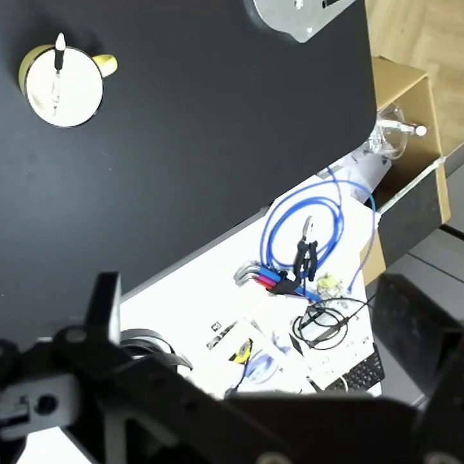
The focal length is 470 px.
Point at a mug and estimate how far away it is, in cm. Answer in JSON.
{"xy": [63, 92], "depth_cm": 57.7}
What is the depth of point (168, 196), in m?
0.794
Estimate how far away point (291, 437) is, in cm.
8.5
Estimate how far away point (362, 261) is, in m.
1.168
